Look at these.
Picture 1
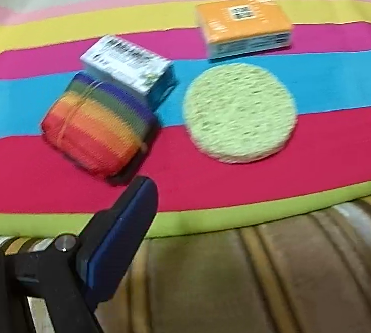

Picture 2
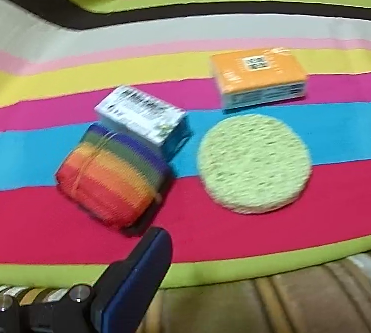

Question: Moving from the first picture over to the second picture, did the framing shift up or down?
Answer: Up

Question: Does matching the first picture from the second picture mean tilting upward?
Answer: No

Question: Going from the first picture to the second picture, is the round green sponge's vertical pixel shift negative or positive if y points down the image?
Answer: Positive

